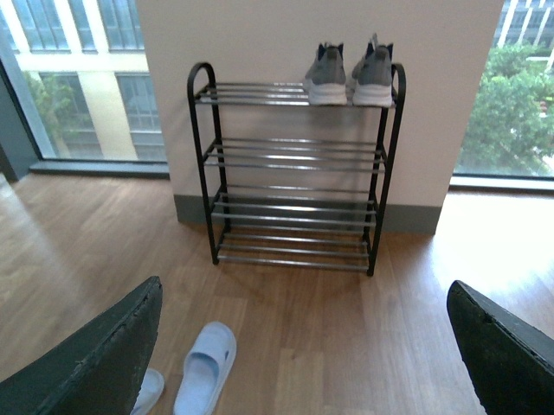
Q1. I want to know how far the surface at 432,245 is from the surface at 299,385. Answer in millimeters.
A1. 665 millimeters

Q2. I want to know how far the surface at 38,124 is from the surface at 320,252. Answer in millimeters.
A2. 1438 millimeters

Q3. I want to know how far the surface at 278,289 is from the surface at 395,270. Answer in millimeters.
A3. 360 millimeters

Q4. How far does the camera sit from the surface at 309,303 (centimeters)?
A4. Roughly 91.6 centimeters.

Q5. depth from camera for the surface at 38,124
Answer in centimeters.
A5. Roughly 157.6 centimeters from the viewpoint.

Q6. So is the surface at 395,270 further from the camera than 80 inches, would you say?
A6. no

